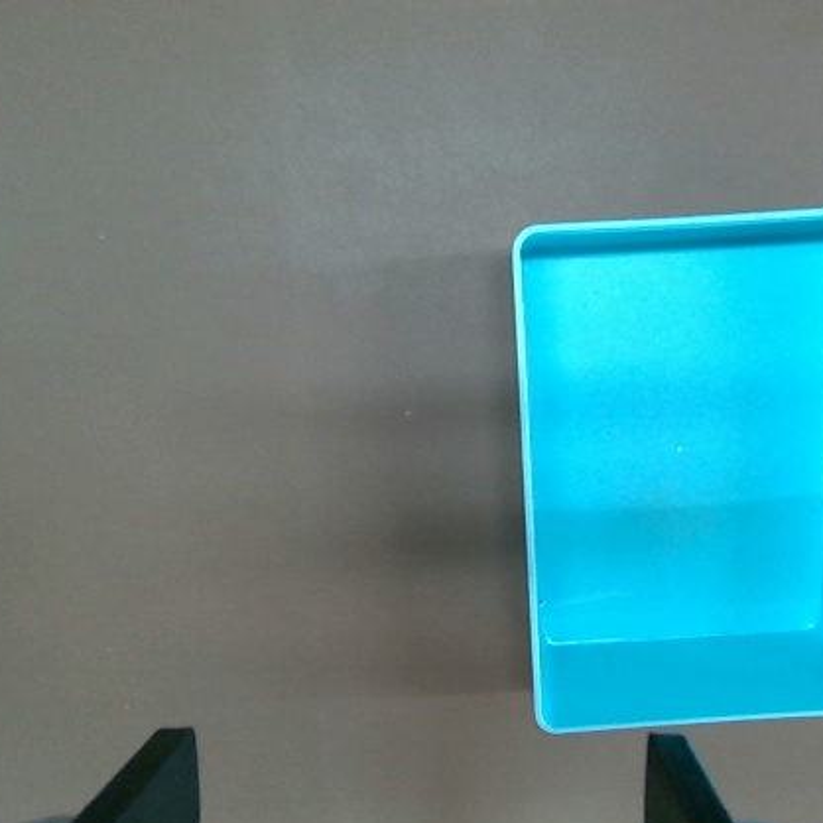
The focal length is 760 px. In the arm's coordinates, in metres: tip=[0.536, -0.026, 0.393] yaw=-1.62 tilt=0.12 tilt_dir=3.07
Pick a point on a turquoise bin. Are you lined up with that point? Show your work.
Turquoise bin: at (725, 373)
Where the gripper would land: (459, 428)
Gap right in the picture ~ 0.188 m
Gap up in the picture ~ 0.038 m
Picture right, in the arm's axes = (cos(yaw), sin(yaw)) = (cos(-1.62), sin(-1.62)) = (-0.049, -0.999)
Picture up, in the arm's axes = (-sin(yaw), cos(yaw)) = (0.999, -0.049)
Move = gap right * picture right + gap up * picture up = 0.188 * (-0.049, -0.999) + 0.038 * (0.999, -0.049) = (0.029, -0.190) m
Target = tip + move = (0.536, -0.026) + (0.029, -0.190) = (0.565, -0.216) m
Length of the move = sqrt(0.029**2 + (-0.190)**2) = 0.192 m
Lined up (within 0.02 m)? 0.192 >= 0.02, so no
